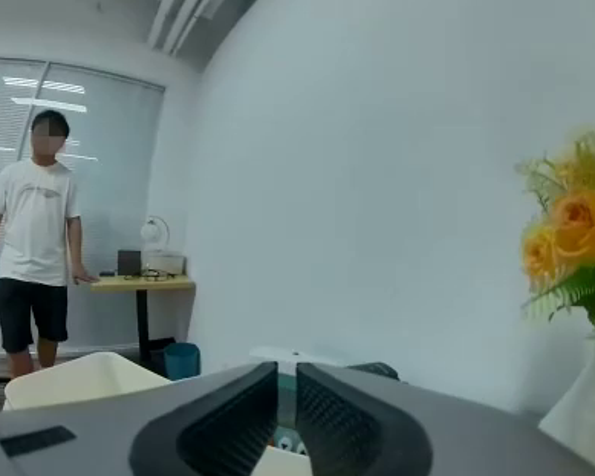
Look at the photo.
Operator: From where this photo was taken, how far away is pixel (x=153, y=77)? Measure in cm. Answer in JSON.
Robot: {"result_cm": 160.2}
Operator: If I'm looking through this camera, how far away is pixel (x=185, y=161)? Measure in cm. Answer in JSON.
Robot: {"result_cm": 180.5}
Operator: Distance between pixel (x=164, y=267) and pixel (x=153, y=77) please
Measure in cm. Answer in JSON.
Robot: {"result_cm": 168.2}
Operator: What distance is pixel (x=393, y=259) from the camera at? Measure in cm. Answer in JSON.
Robot: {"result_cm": 45.2}
